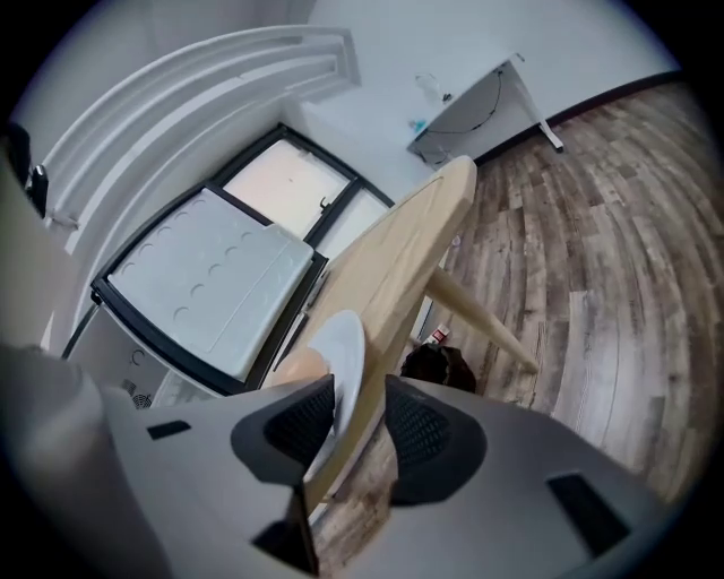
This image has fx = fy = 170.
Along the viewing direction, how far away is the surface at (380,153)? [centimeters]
Approx. 118.0 centimeters.

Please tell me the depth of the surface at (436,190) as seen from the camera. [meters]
Approx. 0.175 meters.

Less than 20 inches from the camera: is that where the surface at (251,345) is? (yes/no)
Yes.

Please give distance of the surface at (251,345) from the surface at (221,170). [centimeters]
Approx. 135.8 centimeters.

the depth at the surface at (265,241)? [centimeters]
Approx. 38.5 centimeters.

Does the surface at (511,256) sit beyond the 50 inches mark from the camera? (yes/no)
No.

